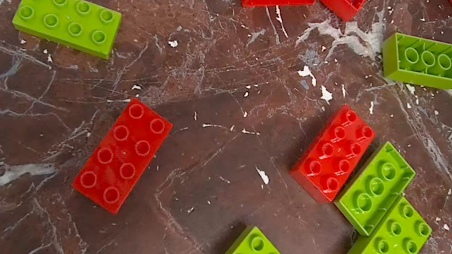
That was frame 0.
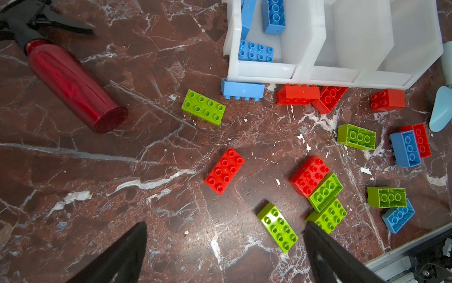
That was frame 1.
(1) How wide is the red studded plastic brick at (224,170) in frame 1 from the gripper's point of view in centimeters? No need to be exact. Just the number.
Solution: 3
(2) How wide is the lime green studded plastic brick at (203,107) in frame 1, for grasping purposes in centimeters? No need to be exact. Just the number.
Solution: 3
